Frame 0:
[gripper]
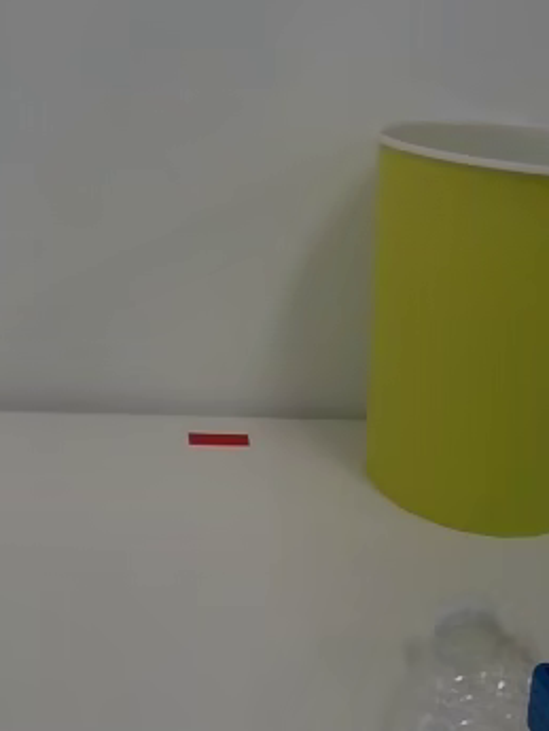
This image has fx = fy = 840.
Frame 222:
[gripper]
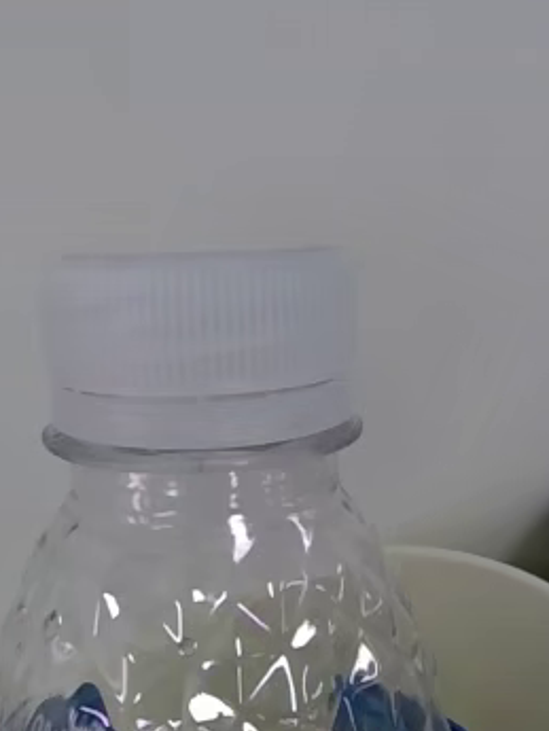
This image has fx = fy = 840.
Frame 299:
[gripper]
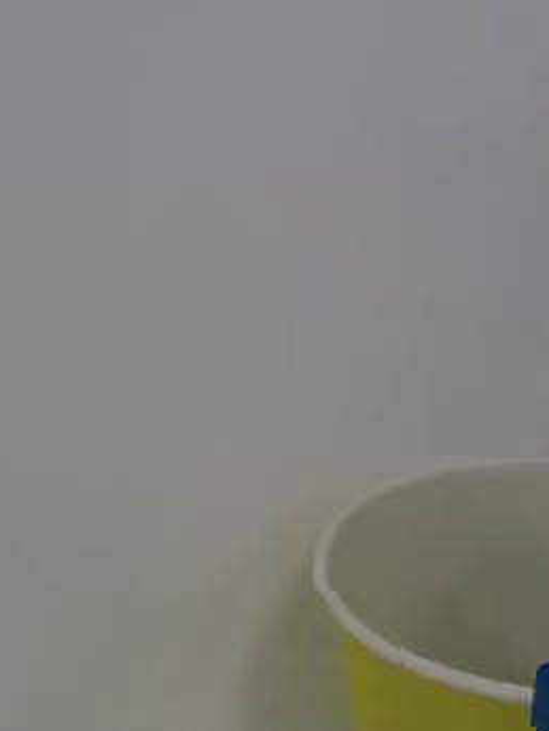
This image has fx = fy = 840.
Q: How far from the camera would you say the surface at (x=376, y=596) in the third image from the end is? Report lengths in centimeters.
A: 47.1
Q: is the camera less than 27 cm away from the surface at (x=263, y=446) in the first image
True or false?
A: False
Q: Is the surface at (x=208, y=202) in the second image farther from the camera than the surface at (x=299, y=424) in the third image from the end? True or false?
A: False
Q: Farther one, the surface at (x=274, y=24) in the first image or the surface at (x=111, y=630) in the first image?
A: surface at (x=274, y=24) in the first image
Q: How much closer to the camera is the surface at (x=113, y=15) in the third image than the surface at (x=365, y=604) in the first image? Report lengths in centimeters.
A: 10.6
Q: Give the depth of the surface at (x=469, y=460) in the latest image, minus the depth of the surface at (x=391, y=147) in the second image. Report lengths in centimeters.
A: 7.6
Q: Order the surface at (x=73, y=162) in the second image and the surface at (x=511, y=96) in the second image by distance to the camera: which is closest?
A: surface at (x=73, y=162) in the second image
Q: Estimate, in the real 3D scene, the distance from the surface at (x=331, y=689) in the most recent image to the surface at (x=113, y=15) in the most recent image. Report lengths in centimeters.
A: 36.2
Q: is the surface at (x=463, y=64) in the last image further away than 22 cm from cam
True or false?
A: True
